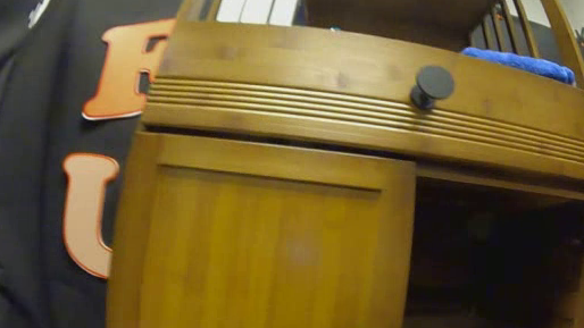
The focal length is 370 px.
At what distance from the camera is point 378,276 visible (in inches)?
11.95

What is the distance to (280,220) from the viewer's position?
317mm

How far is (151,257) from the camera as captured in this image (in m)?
0.309

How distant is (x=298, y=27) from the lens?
0.377 m

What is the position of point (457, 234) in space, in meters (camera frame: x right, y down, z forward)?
(0.309, 0.145, 0.617)

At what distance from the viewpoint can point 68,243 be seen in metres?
0.756

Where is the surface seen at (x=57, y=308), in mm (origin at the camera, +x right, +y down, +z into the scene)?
(-620, 412, 736)

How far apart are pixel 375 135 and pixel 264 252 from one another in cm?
15.9

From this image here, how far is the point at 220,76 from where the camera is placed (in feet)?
1.163

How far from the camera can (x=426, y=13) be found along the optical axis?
0.769 meters

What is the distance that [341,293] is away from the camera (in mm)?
300

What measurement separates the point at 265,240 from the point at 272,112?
0.134m

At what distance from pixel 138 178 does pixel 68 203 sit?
2.011 ft

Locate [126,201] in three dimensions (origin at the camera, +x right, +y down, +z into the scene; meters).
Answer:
(-0.157, 0.038, 0.318)

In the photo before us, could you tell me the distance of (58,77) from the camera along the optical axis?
87.2 centimetres

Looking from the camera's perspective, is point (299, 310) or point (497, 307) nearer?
point (299, 310)

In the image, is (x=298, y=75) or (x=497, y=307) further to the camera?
(x=497, y=307)

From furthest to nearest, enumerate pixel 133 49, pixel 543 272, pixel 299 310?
pixel 133 49
pixel 543 272
pixel 299 310

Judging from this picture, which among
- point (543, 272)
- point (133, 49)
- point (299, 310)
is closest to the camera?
point (299, 310)

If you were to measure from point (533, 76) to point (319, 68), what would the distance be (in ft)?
0.886

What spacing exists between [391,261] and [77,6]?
4.048ft

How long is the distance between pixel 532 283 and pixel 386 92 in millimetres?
389

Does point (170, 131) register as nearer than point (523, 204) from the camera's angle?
Yes
